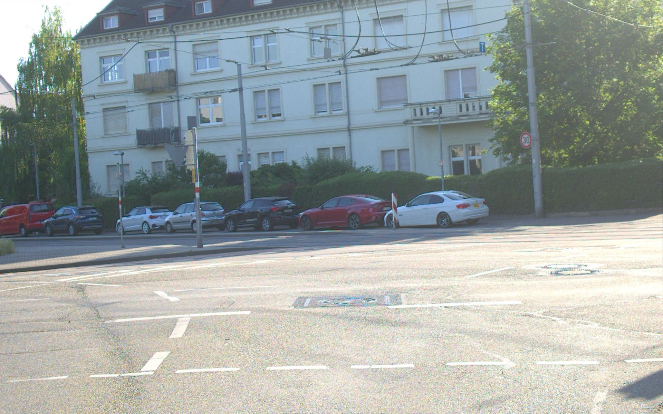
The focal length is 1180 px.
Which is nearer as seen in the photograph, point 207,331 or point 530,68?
point 207,331

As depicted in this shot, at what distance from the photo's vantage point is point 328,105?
240ft

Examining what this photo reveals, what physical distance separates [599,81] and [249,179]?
2771 cm

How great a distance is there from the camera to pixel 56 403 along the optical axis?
8389 mm

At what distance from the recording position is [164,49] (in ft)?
259

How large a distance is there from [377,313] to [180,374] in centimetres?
397

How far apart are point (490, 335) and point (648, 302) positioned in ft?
10.1

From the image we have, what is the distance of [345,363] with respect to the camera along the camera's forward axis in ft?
31.7

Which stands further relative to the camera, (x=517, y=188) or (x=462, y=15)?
(x=462, y=15)

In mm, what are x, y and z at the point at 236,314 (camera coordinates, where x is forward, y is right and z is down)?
(13111, -1032, 1232)

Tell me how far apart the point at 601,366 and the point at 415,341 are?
2069 millimetres

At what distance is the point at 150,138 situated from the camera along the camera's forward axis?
78708 mm

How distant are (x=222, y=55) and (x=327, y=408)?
2764 inches

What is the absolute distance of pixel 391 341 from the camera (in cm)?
1087

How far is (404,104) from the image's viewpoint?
2773 inches

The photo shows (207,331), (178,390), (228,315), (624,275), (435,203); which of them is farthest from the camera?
(435,203)

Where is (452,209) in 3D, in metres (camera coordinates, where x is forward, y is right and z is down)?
(44.75, 4.65, 0.27)

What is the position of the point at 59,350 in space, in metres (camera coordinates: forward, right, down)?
(11.27, -2.57, 1.39)

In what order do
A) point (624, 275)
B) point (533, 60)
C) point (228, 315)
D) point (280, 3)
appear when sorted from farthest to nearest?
point (280, 3)
point (533, 60)
point (624, 275)
point (228, 315)

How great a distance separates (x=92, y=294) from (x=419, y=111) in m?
52.4

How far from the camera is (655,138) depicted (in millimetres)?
50553

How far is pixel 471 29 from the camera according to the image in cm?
6811

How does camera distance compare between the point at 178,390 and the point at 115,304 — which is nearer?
the point at 178,390
